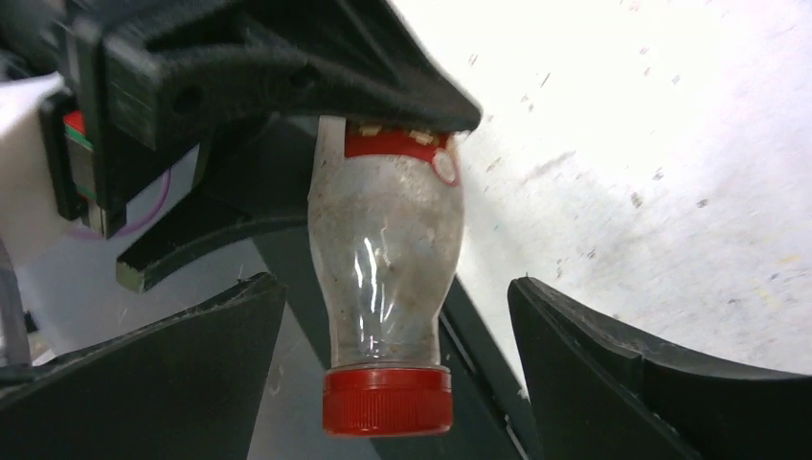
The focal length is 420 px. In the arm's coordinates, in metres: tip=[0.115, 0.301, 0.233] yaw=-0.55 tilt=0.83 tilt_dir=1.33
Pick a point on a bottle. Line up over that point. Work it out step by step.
Bottle: pixel (384, 208)
Going straight down, the gripper lands at: (394, 280)
Gap right in the image: about 0.000 m
Gap up in the image: about 0.026 m
Image right, in the arm's axes = (cos(yaw), sin(yaw)) = (cos(-0.55), sin(-0.55)) = (0.853, -0.523)
Image up, in the arm's axes = (-sin(yaw), cos(yaw)) = (0.523, 0.853)
Move = gap right * image right + gap up * image up = 0.000 * (0.853, -0.523) + 0.026 * (0.523, 0.853) = (0.014, 0.022) m
Target = tip + move = (0.115, 0.301) + (0.014, 0.022) = (0.129, 0.323) m
Length of the move = sqrt(0.014^2 + 0.022^2) = 0.026 m
Lined up before moving (within 0.02 m)? 0.026 >= 0.02, so no
